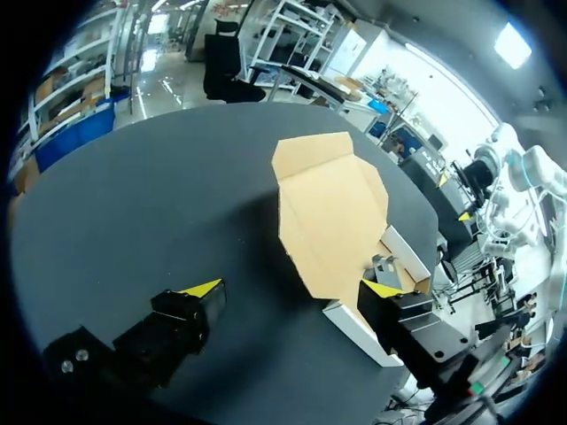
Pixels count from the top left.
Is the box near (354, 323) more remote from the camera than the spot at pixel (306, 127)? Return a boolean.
False
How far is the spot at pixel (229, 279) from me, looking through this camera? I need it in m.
~0.195 meters
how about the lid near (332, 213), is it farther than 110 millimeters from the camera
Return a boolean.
True
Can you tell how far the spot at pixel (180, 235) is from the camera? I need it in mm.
~198 millimeters
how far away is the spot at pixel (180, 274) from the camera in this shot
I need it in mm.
~173 millimeters
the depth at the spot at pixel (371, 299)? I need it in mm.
~90 millimeters
